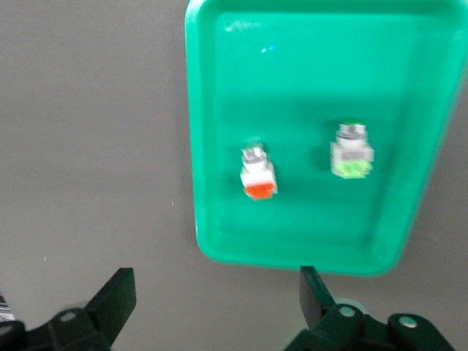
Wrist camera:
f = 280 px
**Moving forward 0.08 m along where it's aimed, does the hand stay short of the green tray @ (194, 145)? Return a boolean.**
True

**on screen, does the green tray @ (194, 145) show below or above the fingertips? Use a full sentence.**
In the photo, the green tray @ (194, 145) is above the fingertips.

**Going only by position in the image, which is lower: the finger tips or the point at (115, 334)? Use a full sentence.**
The point at (115, 334) is lower in the image.

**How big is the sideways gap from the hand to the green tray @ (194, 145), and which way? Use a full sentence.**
In the left-right direction, the green tray @ (194, 145) is displaced from the claw by 0.037 m left.

